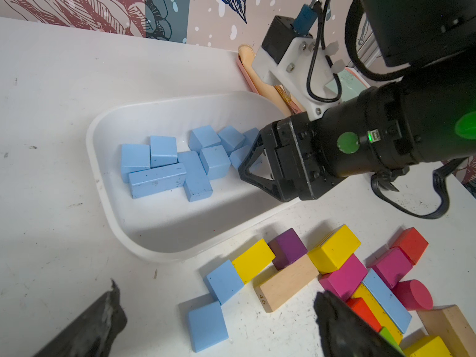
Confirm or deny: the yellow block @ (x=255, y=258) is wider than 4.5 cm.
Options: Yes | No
No
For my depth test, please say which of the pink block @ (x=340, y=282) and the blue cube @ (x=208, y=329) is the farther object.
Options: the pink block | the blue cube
the pink block
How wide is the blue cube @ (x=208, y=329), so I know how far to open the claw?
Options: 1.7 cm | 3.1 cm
3.1 cm
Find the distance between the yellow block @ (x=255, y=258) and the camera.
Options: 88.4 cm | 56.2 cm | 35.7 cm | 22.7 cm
22.7 cm
